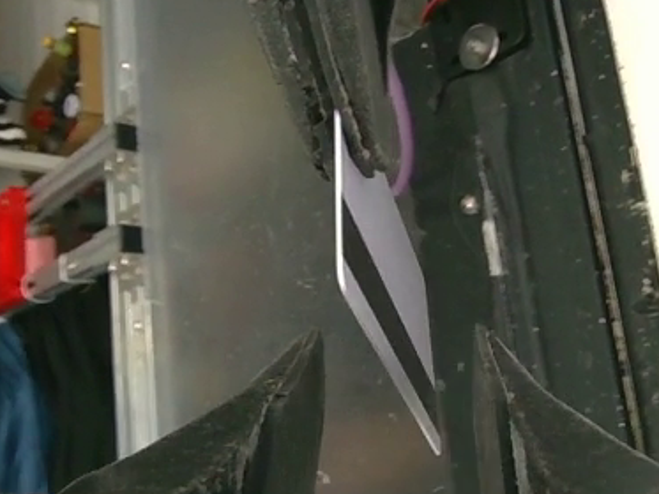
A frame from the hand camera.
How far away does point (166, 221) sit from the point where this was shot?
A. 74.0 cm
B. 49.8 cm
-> A
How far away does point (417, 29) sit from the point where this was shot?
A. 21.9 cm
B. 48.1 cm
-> B
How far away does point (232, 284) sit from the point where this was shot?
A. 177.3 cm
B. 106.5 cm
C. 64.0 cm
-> C
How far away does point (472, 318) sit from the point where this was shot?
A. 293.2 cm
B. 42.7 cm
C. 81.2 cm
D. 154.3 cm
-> B
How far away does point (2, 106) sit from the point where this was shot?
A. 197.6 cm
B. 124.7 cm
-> A
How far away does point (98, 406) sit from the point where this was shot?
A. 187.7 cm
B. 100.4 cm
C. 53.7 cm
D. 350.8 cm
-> B
